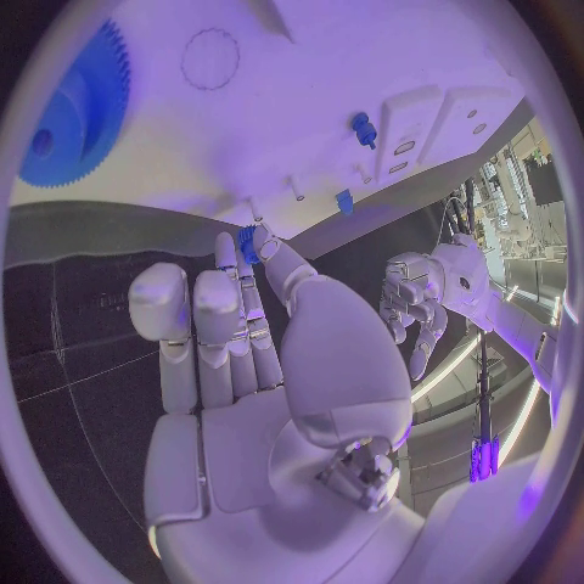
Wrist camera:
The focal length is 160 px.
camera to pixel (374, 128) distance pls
approximately 0.084m

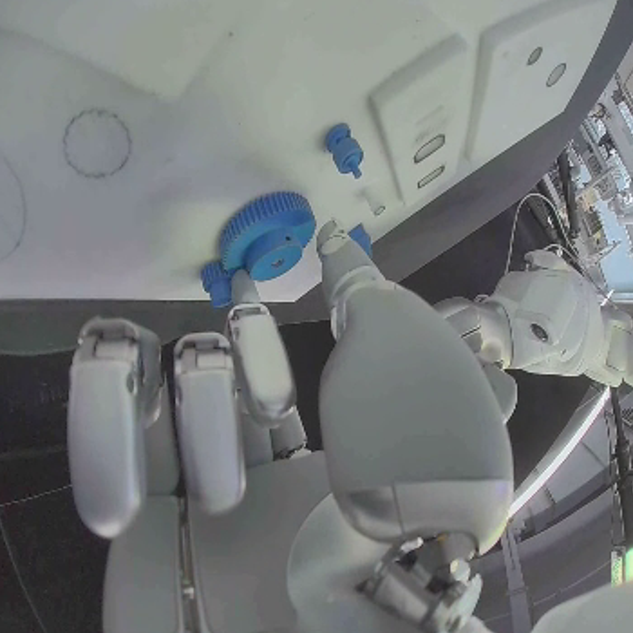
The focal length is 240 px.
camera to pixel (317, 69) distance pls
approximately 0.072m

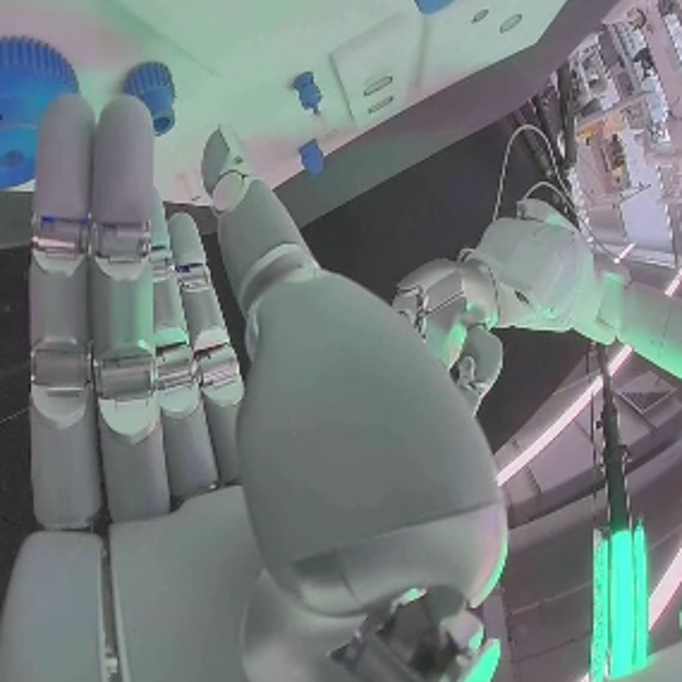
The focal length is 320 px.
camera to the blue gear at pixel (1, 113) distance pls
approximately 0.053m

